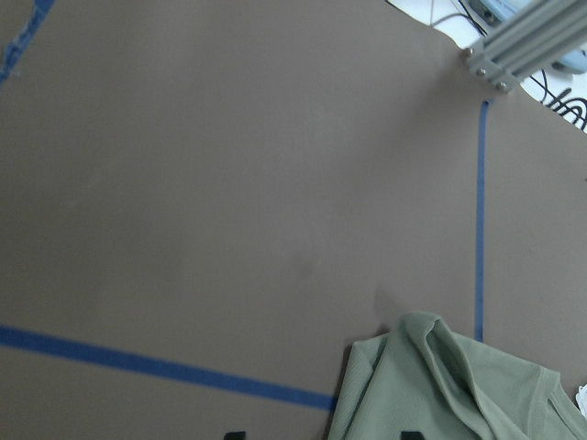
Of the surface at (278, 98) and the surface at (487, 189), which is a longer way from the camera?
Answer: The surface at (487, 189)
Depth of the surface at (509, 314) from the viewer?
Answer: 0.396 m
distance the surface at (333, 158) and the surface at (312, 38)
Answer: 0.116 m
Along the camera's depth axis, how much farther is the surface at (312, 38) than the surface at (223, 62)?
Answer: 0.052 m
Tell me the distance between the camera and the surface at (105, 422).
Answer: 0.226 m
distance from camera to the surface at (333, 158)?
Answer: 0.351 m
